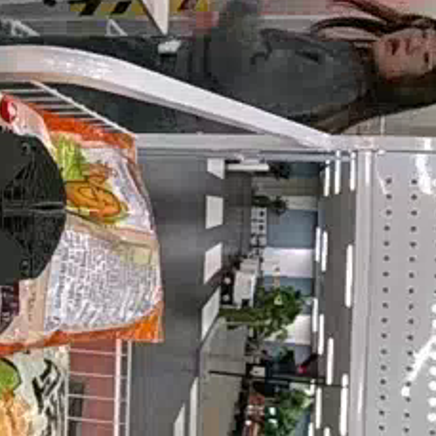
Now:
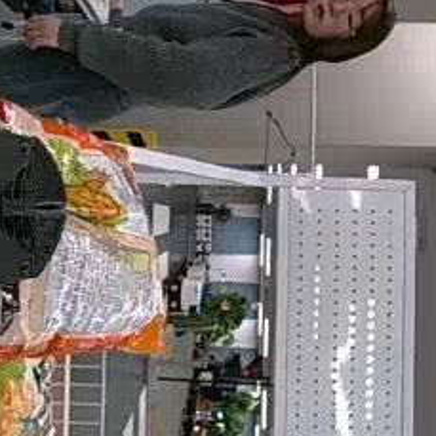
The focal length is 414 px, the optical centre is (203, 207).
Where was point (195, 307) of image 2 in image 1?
[247, 301]
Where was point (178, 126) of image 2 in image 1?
hidden
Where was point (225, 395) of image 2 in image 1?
[278, 391]
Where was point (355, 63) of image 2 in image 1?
hidden
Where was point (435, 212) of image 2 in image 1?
out of view
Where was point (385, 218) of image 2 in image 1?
out of view
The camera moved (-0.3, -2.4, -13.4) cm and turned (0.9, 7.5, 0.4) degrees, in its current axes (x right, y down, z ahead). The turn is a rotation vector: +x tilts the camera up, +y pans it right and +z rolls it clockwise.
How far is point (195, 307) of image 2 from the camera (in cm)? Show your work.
Match in image 1: (247, 301)
Lens distortion: small
Corrected for the turn = (247, 301) rotated by (-0.9, -7.5, -0.4) degrees = (193, 307)
Disparity in x = 193 − 195 = -2 px, too small to triangulate
Estimated depth ≈ 881.2 cm
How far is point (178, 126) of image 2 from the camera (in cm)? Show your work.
Match in image 1: hidden, so can't triangulate
Estimated depth ≈ 225.6 cm
